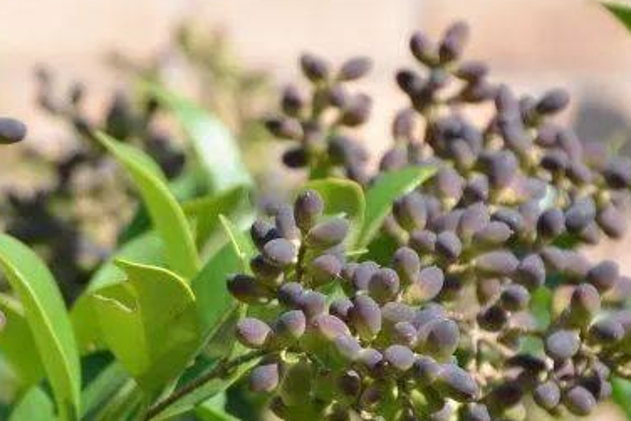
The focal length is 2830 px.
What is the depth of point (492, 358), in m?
0.888
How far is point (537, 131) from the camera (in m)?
0.959
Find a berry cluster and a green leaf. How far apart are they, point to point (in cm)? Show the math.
Berry cluster: at (492, 232), depth ≈ 87.0 cm
Green leaf: at (42, 317), depth ≈ 88.1 cm
Difference in the image plane ≈ 14.1 cm
Depth difference = 88.1 − 87.0 = 1.1 cm
Straight-line distance = √(difference in the image plane² + depth difference²) = √(14.1² + 1.1²) = 14.1 cm
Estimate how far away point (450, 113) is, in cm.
98.9
